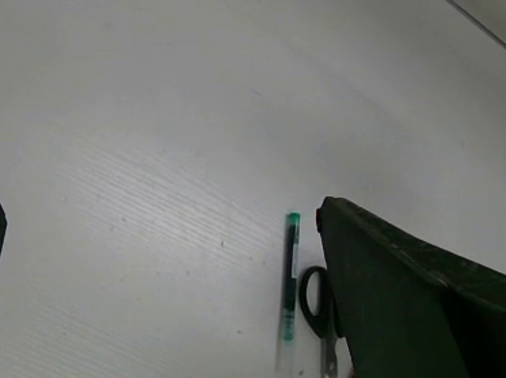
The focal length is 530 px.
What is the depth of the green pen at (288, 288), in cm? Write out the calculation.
Real size ≈ 13.6 cm
Edges: (284, 373), (292, 213)
Size in pixels = √((292 − 284)² + (373 − 213)²) = 160 px
Distance = focal length × real size ÷ size in pixels = 530 × 13.6 ÷ 160 = 45.0 cm
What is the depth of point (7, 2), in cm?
41.7
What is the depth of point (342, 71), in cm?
55.4
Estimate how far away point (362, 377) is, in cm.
11.9
